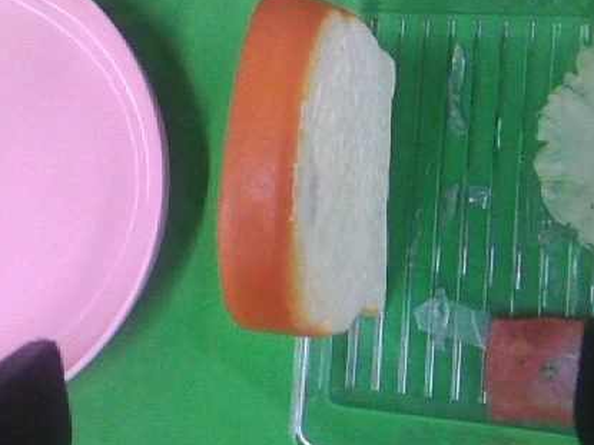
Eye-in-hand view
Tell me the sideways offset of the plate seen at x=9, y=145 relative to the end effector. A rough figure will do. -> 13 cm left, more or less.
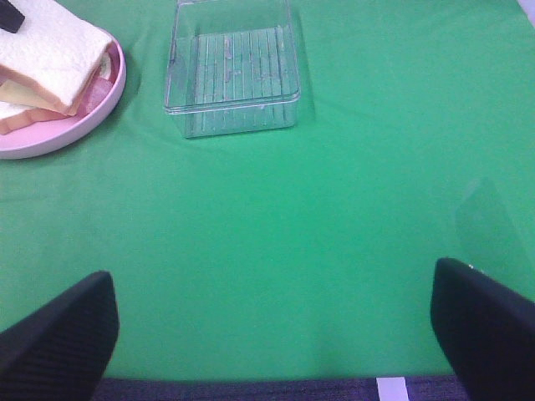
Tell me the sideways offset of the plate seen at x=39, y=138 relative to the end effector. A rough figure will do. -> 24 cm left, more or less.
